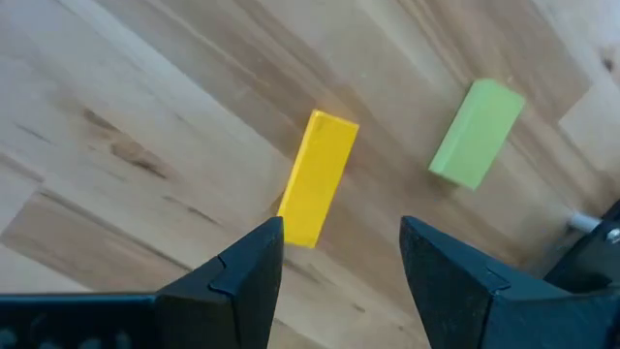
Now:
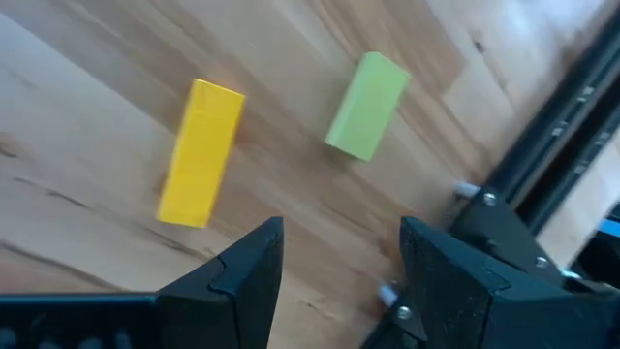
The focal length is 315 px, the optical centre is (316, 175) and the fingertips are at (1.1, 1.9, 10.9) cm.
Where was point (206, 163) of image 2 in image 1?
[318, 188]
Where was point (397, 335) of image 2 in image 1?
out of view
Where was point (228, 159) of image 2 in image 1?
[339, 185]
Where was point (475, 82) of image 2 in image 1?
[599, 104]
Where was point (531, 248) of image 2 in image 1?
out of view
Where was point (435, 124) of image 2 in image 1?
[548, 151]
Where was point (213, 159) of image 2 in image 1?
[325, 184]
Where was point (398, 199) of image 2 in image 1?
[501, 228]
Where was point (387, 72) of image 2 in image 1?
[500, 99]
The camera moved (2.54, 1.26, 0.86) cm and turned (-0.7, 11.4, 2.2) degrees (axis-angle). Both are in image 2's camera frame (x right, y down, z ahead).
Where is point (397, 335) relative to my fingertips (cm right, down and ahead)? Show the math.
Match in image 1: out of view, so can't triangulate
Depth ≈ 25.1 cm
Right of the camera ≈ 6.5 cm
Down from the camera ≈ 12.9 cm
Offset = (right, down, depth) - fingertips = (6.5, 12.9, 25.1) - (1.1, 1.9, 10.9) = (5.4, 11.0, 14.2) cm
Would closing now pinch that exact spot? no
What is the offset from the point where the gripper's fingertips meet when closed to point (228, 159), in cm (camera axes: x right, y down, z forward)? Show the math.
Match in image 1: (339, 185)
Lens distortion: small
With the camera's turn undone = (339, 185) rotated by (0.7, -11.4, -2.2) degrees = (276, 181)
Shift in x = 276 - 228 = 48 px
Pixels from centre = 276 - 316 = -40 px
Depth = (focal length · move right - pixels from centre · move ahead) / shift = (315 · 2.54 - (-40) · 0.86) / 48 = (800.1 - (-34.4)) / 48 = 834.5 / 48 = 17.4 cm
Right of the camera = (x - centre x) · depth / focal length = (228 - 316) · 17.4 / 315 = -4.9 cm
Down from the camera = (y - centre y) · depth / focal length = (159 - 175) · 17.4 / 315 = -0.9 cm
Offset = (right, down, depth) - fingertips = (-4.9, -0.9, 17.4) - (1.1, 1.9, 10.9) = (-6.0, -2.8, 6.5) cm
Would closing now pinch that exact spot? no
